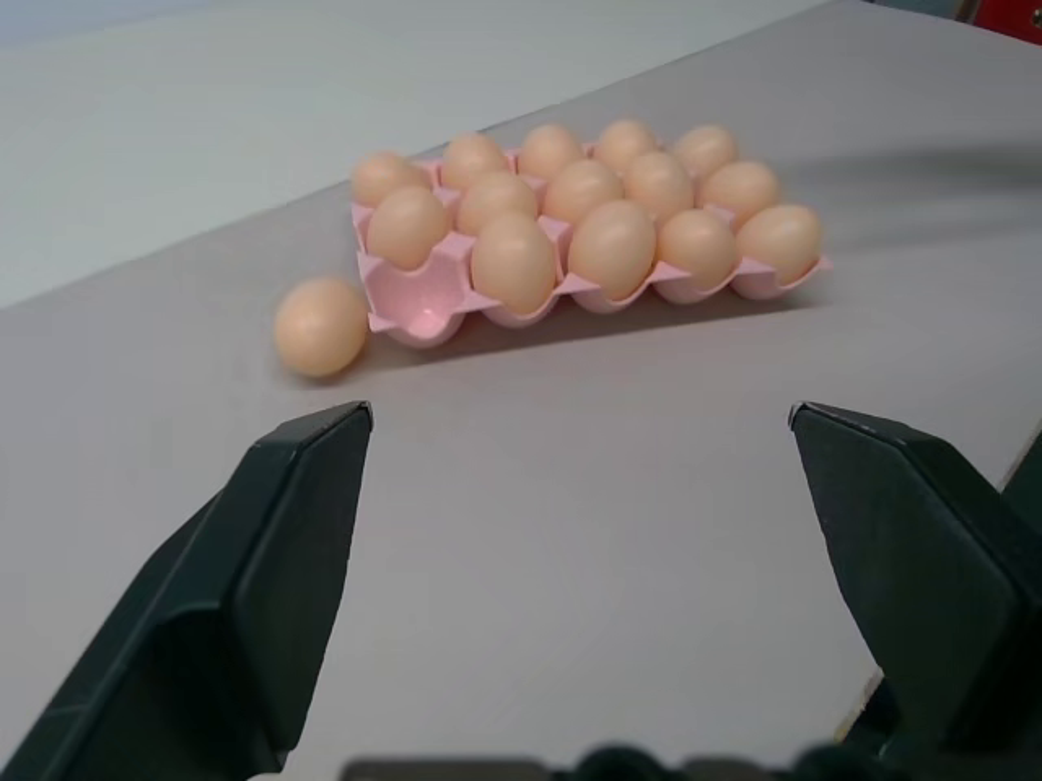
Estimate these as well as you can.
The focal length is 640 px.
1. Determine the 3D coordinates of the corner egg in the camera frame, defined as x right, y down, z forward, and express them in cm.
(4.1, -6.7, 28.4)
